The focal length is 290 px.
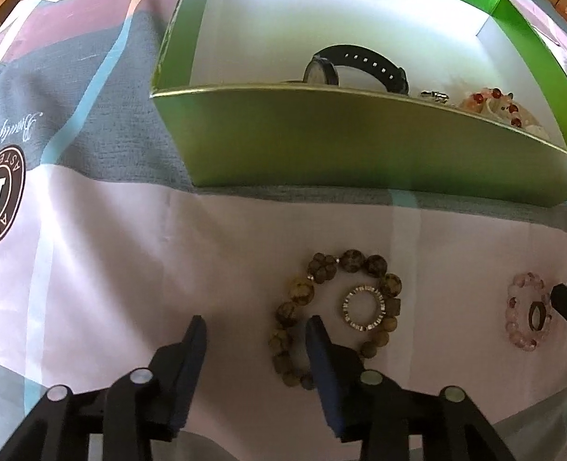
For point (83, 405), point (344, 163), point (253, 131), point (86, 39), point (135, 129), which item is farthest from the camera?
point (86, 39)

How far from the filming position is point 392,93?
3.02 inches

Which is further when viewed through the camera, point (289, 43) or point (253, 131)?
point (289, 43)

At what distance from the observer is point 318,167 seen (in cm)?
12.2

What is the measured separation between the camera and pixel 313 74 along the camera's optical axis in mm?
134

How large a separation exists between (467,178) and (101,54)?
0.862 feet

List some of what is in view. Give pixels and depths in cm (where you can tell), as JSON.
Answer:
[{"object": "red-and-white bead bracelet", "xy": [498, 104]}, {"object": "black watch", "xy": [353, 68], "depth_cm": 16.7}, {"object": "patterned bedsheet", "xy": [66, 279], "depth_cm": 11.9}, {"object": "green box", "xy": [348, 143], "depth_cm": 10.3}, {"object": "sparkly ring", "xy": [366, 307]}, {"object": "brown bead bracelet", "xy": [301, 289]}]

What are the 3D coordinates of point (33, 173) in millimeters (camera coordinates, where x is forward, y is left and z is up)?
(131, 158, 40)

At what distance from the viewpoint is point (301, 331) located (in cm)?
12.4

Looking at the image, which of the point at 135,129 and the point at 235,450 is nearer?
the point at 235,450

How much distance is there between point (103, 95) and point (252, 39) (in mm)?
109

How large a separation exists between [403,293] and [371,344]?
30mm

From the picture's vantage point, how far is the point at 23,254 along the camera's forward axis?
12.0 centimetres

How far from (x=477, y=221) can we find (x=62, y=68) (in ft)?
1.058

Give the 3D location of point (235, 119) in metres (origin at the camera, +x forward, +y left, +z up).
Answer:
(0.088, 0.015, 0.036)

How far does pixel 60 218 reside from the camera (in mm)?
123

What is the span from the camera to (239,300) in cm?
12.5

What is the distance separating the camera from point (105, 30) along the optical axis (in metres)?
0.172
